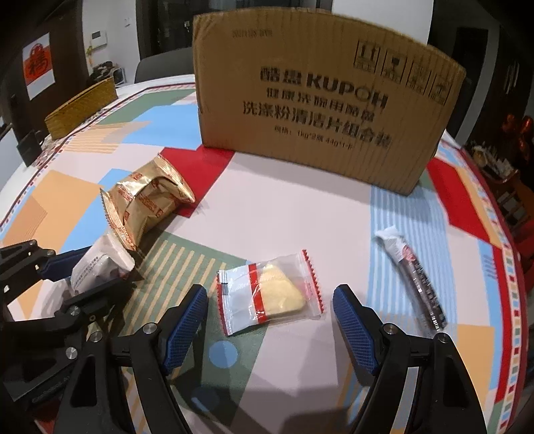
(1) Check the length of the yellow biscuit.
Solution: 3.0cm
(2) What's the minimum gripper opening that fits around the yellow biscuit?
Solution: 2.0cm
